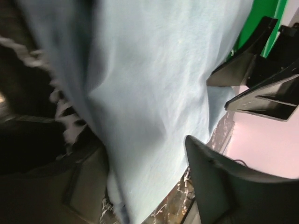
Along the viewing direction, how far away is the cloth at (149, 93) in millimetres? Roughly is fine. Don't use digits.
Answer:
One hundred thirty-four millimetres
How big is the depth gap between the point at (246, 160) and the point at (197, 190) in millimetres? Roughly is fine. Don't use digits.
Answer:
Eight hundred two millimetres
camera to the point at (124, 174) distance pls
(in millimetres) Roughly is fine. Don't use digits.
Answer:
One hundred twenty-six millimetres
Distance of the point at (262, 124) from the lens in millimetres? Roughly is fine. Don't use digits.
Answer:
Seven hundred seventy-six millimetres
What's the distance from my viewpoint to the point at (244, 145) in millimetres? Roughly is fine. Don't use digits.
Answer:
Eight hundred eighty-seven millimetres
